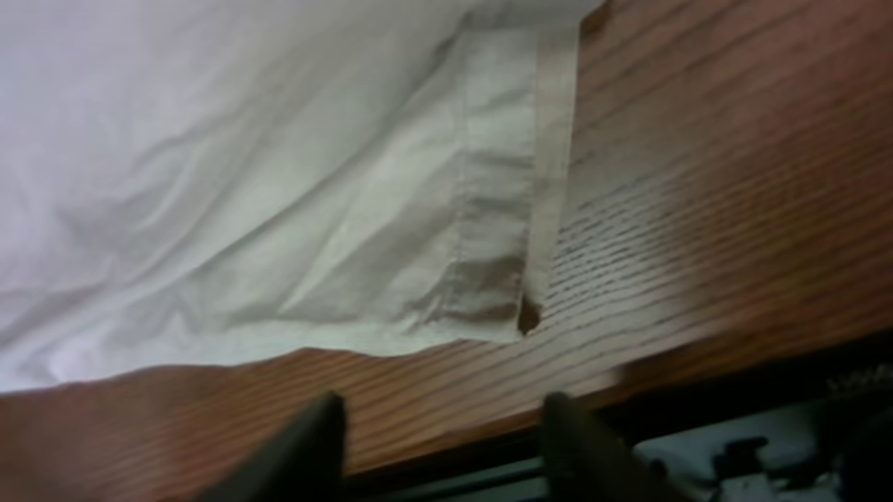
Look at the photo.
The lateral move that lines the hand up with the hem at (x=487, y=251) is 1.7 cm to the right.
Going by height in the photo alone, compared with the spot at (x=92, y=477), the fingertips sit higher.
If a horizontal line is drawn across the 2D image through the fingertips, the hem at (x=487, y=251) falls above it.
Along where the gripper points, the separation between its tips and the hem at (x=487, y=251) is 8.3 cm.
